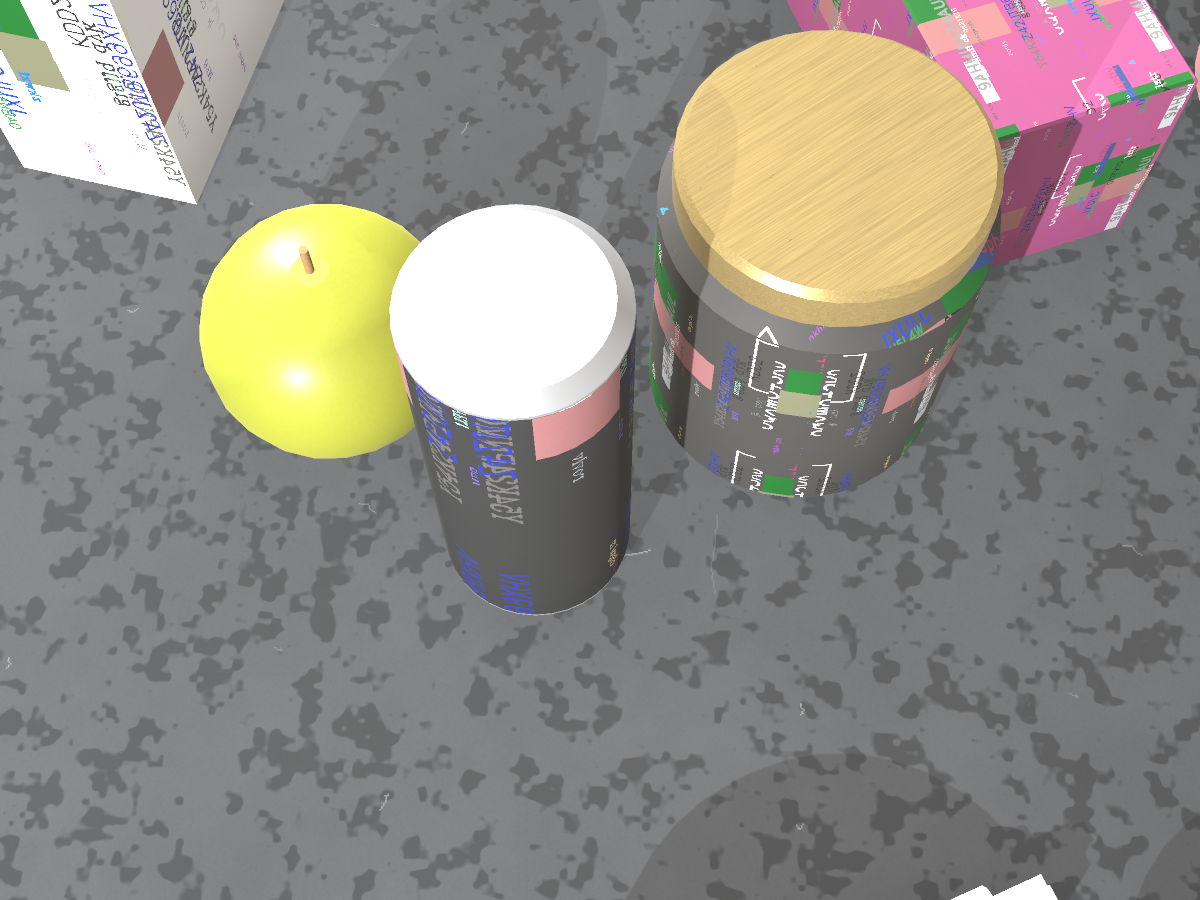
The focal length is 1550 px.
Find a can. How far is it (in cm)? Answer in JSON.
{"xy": [522, 400], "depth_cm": 32.0}
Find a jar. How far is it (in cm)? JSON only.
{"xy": [818, 258], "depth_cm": 35.8}
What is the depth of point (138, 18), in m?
0.430
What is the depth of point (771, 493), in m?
0.448
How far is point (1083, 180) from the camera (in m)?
0.456
